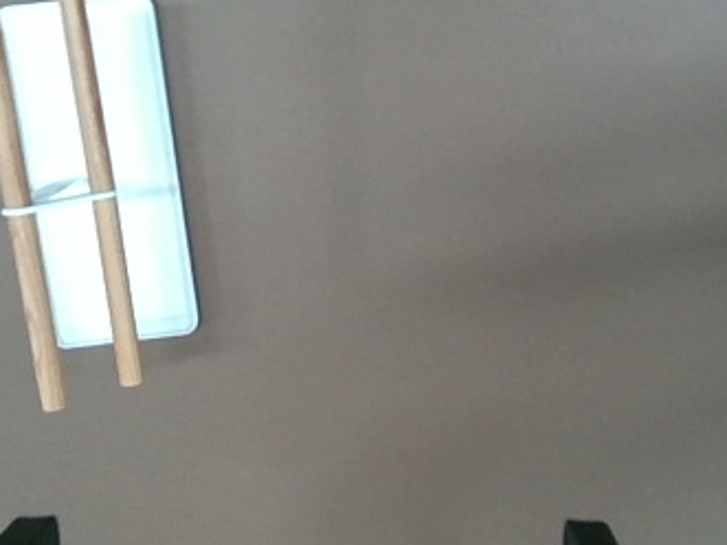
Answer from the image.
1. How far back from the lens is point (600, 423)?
67.1 centimeters
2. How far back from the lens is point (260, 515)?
66.6 centimeters
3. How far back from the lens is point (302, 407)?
64.9 centimeters
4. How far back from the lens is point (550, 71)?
60.8 centimeters
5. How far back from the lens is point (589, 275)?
64.4 centimeters
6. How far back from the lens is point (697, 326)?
65.9 centimeters
